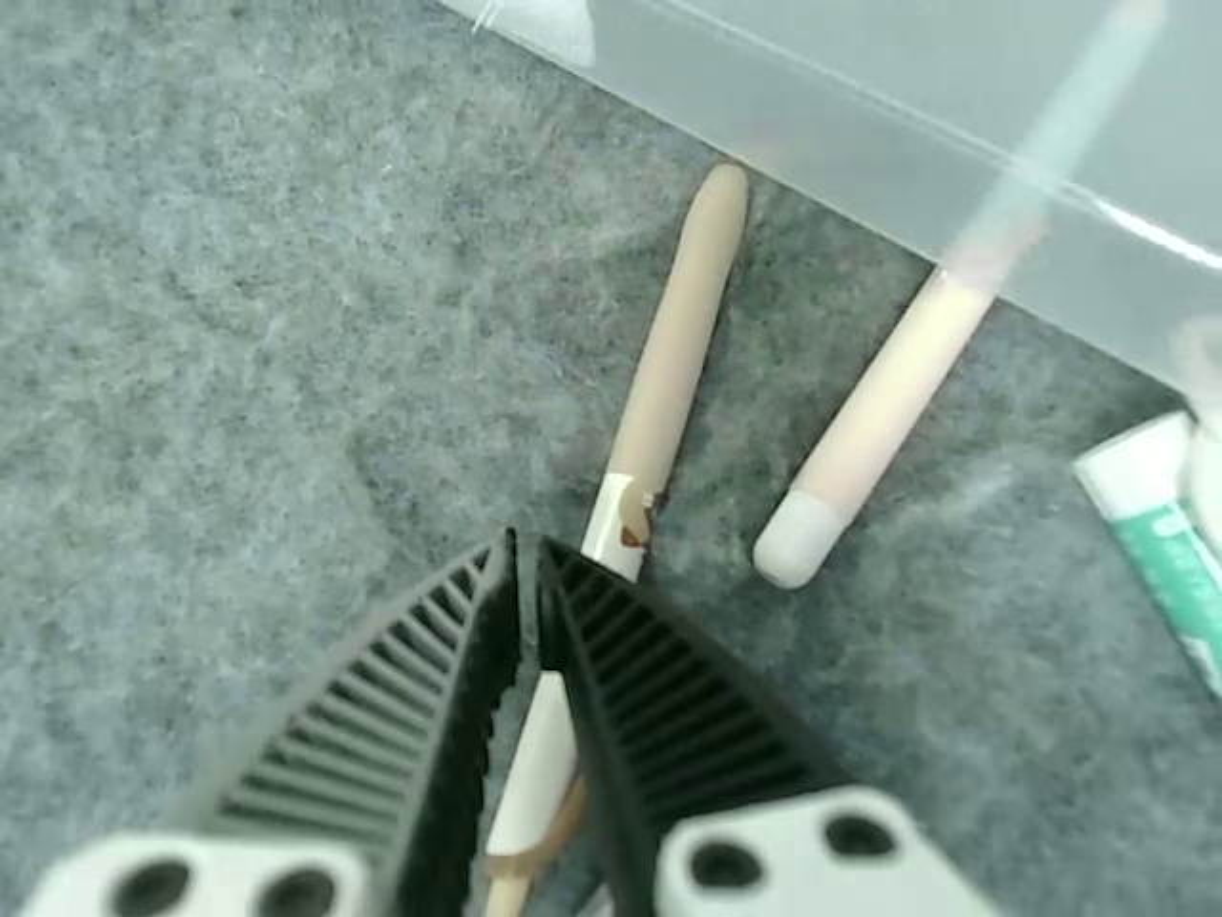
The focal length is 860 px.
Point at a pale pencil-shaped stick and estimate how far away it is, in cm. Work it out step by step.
Position in the image: (833, 486)
Endpoints: (935, 270), (989, 306)
Apparent size = √((989 - 935)² + (306 - 270)²) = 65 px
Physical size ≈ 1.2 cm
Depth = focal length × physical size / apparent size = 860 × 1.2 / 65 = 15.9 cm
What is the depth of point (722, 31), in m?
0.168
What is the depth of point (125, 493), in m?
0.164
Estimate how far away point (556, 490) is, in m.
0.161
